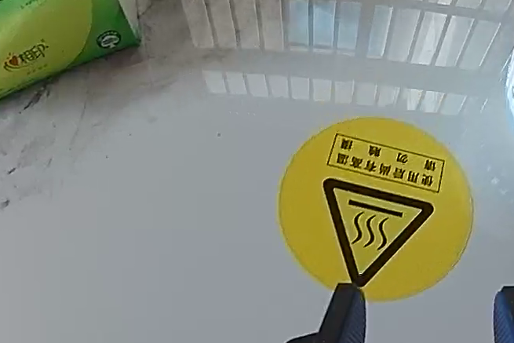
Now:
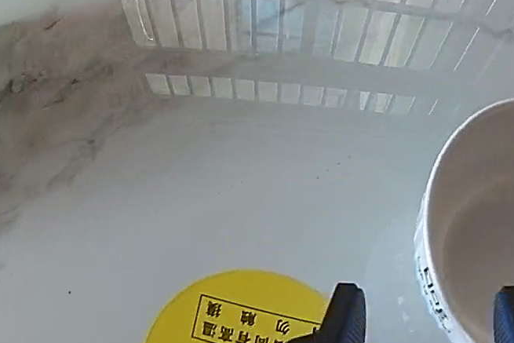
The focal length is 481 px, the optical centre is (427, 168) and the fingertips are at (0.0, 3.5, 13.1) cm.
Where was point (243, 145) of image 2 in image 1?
[363, 39]
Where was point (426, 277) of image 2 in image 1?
out of view
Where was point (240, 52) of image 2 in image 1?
out of view
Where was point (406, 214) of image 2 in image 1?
[493, 93]
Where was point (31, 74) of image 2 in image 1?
out of view
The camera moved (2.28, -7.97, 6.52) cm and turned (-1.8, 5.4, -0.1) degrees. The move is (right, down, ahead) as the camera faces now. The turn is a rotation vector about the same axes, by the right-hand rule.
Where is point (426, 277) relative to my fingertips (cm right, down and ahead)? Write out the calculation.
Match in image 1: out of view, so can't triangulate
Depth ~ 16.3 cm
Right of the camera = (x - centre x) * depth / focal length = (426 - 427) * 16.3 / 481 = 0.0 cm
Down from the camera = (y - centre y) * depth / focal length = (277 - 168) * 16.3 / 481 = 3.7 cm
From the fingertips = (right, down, depth) - fingertips = (0.0, 3.7, 16.3) - (0.0, 3.5, 13.1) = (0.0, 0.2, 3.2) cm
Between the fingers? no
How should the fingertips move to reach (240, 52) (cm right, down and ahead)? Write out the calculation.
Match in image 1: out of view, so can't triangulate
Depth ~ 23.3 cm
Right of the camera ~ -9.7 cm
Down from the camera ~ -6.1 cm
From the fingertips = (right, down, depth) - fingertips = (-9.7, -6.1, 23.3) - (0.0, 3.5, 13.1) = (-9.7, -9.6, 10.2) cm
Between the fingers? no
